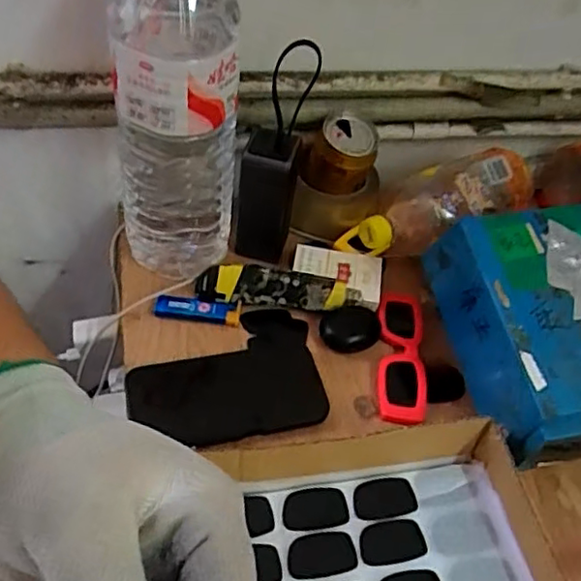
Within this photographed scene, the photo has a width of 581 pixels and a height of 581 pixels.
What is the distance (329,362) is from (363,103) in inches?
11.22

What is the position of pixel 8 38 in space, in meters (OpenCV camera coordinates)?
(-0.268, -0.240, 0.594)

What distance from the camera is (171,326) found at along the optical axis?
0.601 meters

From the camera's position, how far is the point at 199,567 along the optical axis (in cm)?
20.1

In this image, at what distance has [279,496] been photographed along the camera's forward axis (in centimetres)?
47.8

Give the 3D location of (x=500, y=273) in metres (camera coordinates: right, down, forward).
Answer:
(0.170, -0.014, 0.517)

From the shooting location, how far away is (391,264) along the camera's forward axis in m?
0.692

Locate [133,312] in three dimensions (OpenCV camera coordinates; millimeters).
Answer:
(-151, 21, 603)

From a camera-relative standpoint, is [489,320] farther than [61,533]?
Yes

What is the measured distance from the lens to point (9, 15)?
22.69 inches

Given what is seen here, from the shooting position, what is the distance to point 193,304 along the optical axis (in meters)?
0.599

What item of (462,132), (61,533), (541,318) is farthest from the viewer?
(462,132)

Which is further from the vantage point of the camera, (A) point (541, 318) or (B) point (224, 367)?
(B) point (224, 367)

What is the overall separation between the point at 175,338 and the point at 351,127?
0.280 meters

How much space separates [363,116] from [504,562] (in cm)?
45.8

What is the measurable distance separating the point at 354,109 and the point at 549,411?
37.3 cm

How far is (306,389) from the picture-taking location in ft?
1.818

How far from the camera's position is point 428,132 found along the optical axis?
73.2 cm

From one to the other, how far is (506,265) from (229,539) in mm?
389

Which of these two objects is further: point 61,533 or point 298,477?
point 298,477

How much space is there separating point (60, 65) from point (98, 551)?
1.780 feet

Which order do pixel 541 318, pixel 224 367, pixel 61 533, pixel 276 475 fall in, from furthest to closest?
pixel 224 367 → pixel 541 318 → pixel 276 475 → pixel 61 533

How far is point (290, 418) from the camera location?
538mm
